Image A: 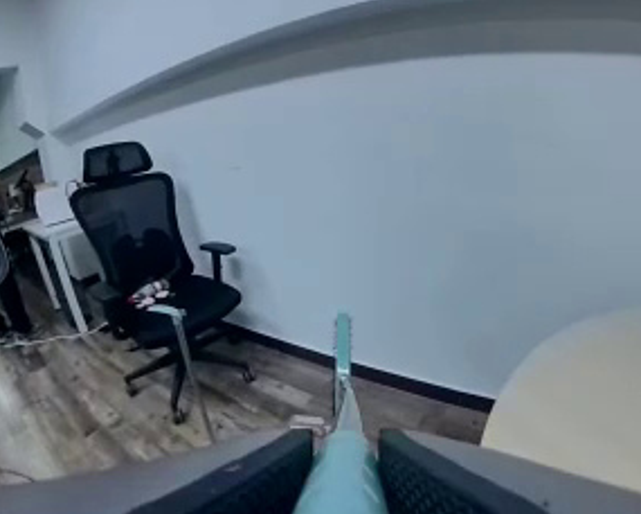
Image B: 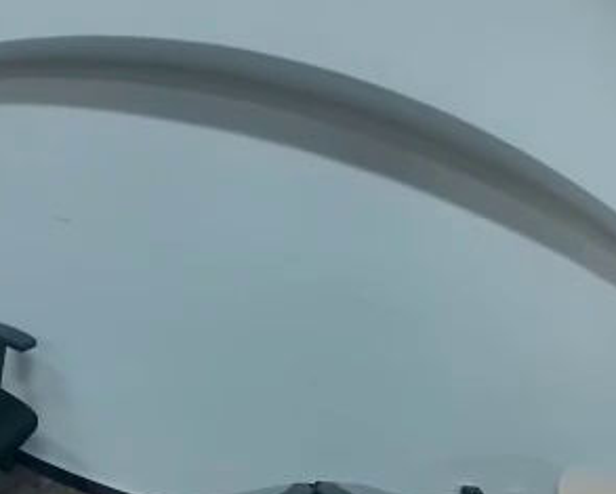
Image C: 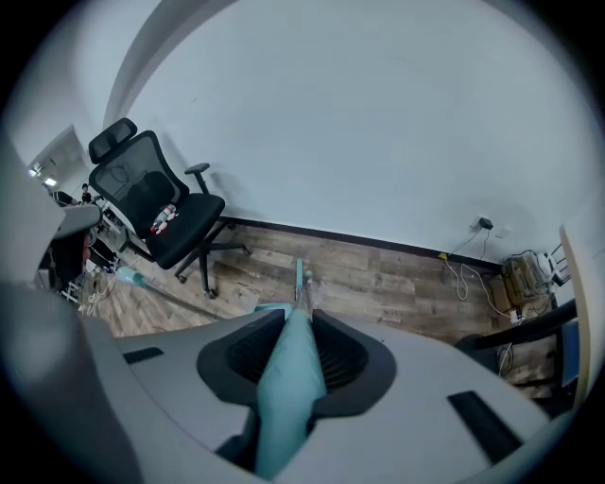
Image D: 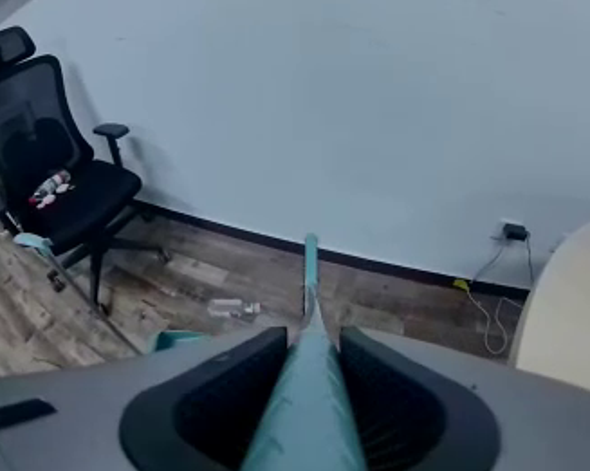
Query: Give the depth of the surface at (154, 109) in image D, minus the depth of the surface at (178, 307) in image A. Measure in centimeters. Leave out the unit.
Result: -47
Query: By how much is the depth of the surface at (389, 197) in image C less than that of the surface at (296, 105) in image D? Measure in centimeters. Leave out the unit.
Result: 17
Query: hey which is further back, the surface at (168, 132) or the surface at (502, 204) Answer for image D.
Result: surface at (168, 132)
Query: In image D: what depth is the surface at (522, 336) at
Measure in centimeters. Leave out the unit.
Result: 24
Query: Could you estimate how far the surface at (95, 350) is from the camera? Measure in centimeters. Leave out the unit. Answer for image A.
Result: 203
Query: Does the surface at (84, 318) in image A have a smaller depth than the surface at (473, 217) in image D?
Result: no
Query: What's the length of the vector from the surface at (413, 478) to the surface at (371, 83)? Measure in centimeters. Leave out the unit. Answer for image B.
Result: 120
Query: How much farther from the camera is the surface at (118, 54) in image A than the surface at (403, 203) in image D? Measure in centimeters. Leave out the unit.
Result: 74
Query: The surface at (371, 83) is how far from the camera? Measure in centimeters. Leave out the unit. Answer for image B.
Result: 73
